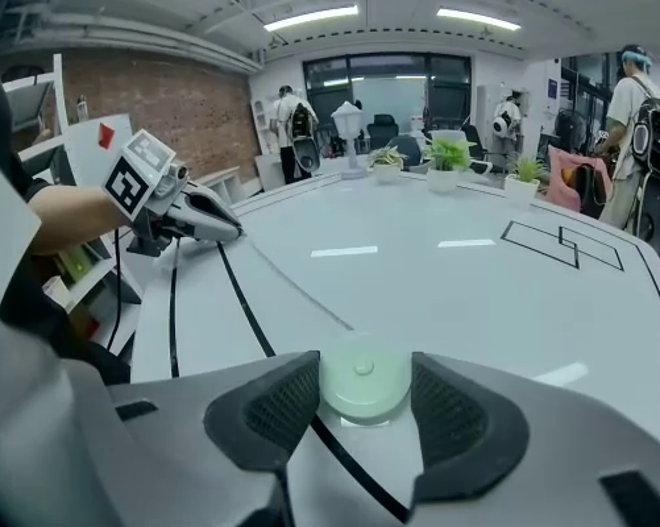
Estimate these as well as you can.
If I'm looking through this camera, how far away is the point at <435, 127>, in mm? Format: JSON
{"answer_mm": 3320}
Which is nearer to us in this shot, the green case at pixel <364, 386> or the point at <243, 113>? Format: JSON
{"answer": "green case at pixel <364, 386>"}
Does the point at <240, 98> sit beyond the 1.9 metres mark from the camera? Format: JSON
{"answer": true}
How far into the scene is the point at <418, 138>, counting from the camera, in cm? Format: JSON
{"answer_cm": 314.1}
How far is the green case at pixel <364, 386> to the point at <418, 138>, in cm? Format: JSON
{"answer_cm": 422.9}
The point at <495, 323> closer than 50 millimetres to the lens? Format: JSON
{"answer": false}
